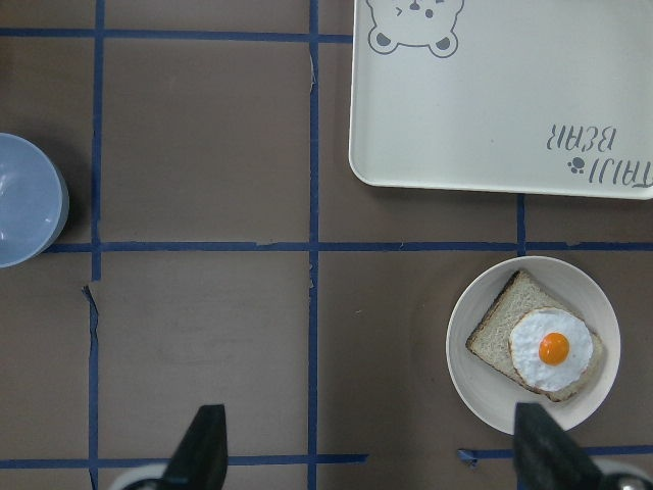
1. If you stretched a string from the spot at pixel [70, 255] straight to the plate at pixel [469, 378], how long would it be? A rough figure will do. Don't use digits.
Four hundred sixty-two millimetres
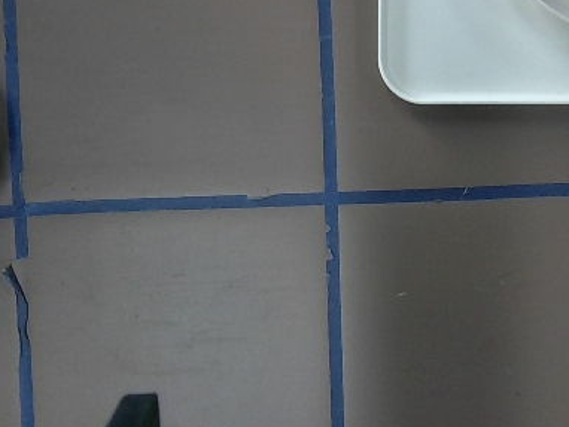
2. If you stretched a string from the spot at pixel [26, 5] straight to the spot at pixel [264, 313], how long would it be? A rough figure will do. Don't use digits.
Two hundred ninety-seven millimetres
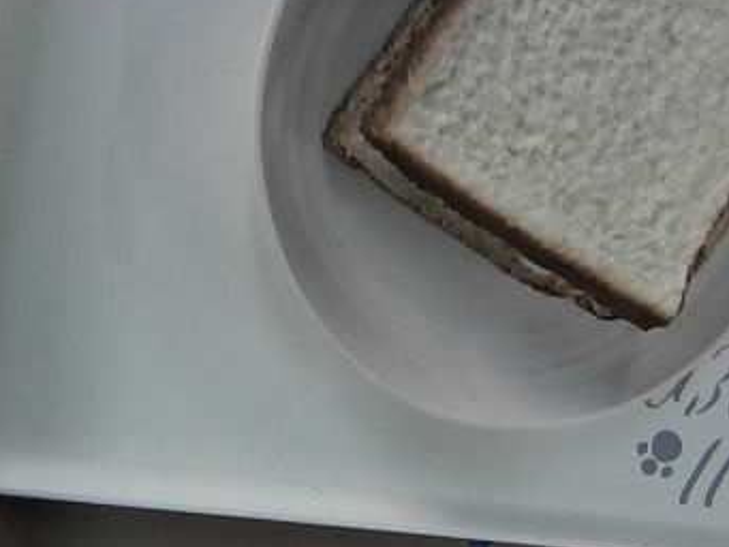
3. If you stretched a string from the tray at pixel [67, 338] straight to the plate at pixel [321, 212], how long would it be? A rough figure will do. Don't use digits.
Eighty-eight millimetres
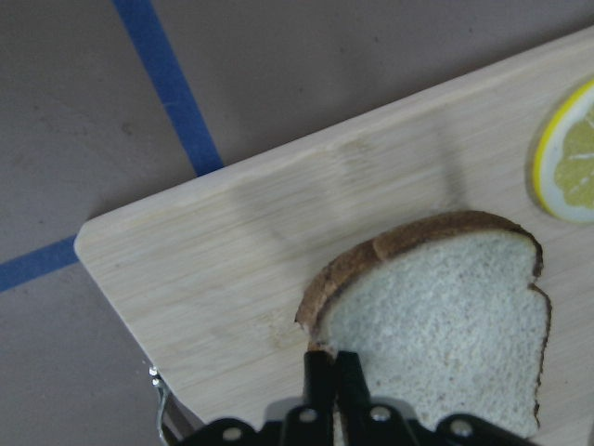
4. If you stretched a string from the lemon slice at pixel [572, 163] straight to the bread at pixel [445, 315], how long would it be? A rough figure will do. Don't use digits.
Seventy-one millimetres
